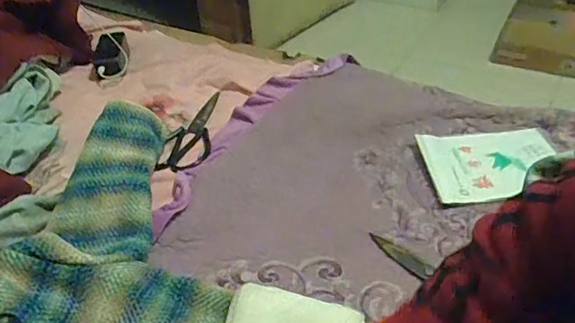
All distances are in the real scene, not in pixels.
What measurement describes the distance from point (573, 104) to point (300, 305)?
8.044 feet

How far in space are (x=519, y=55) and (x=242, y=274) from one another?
92.12 inches

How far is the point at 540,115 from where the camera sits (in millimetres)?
843

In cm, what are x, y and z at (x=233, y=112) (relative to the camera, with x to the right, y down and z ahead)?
(-9.2, -8.3, 86.0)

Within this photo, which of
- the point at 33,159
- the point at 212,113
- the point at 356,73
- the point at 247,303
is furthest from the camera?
the point at 356,73

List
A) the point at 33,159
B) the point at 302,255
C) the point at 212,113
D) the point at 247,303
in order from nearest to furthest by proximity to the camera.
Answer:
1. the point at 247,303
2. the point at 302,255
3. the point at 33,159
4. the point at 212,113

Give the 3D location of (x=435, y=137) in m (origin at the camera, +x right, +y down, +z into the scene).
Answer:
(0.230, -0.038, 0.796)

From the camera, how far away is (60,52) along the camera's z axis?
1024 millimetres

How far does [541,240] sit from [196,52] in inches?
34.33

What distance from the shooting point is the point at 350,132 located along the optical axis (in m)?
0.807

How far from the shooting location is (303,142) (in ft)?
2.593

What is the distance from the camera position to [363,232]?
658 millimetres

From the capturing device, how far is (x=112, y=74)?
3.225ft

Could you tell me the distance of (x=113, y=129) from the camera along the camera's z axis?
74.5cm

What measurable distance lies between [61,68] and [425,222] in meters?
0.738

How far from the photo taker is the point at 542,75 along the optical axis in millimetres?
2615

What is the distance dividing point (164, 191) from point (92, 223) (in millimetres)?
125

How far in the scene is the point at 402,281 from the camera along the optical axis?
0.601 m

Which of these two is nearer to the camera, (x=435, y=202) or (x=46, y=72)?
(x=435, y=202)

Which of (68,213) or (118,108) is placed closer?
(68,213)

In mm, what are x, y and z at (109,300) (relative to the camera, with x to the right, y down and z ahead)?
(-190, 148, 531)

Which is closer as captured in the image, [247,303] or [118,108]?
[247,303]

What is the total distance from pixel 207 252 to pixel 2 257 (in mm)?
236
